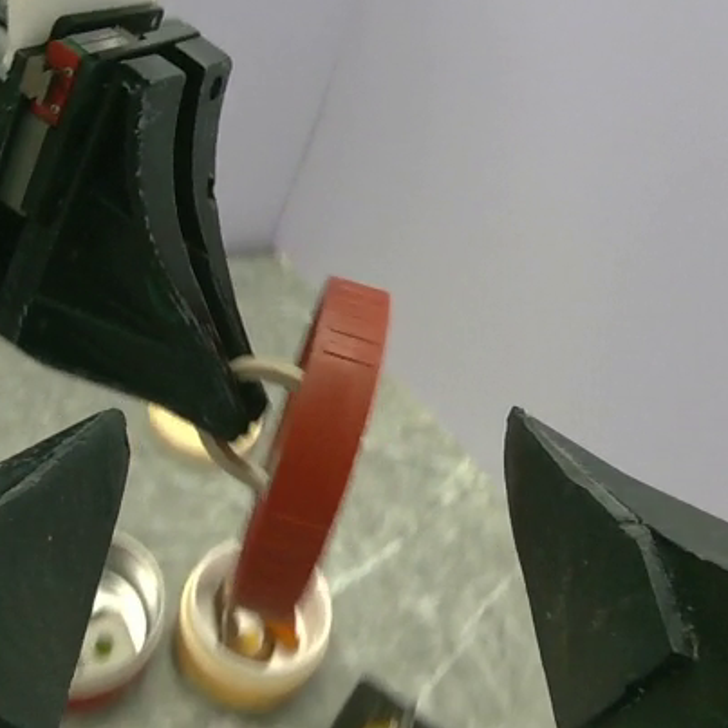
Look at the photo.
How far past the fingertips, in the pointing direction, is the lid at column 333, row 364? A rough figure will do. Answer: 0.04 metres
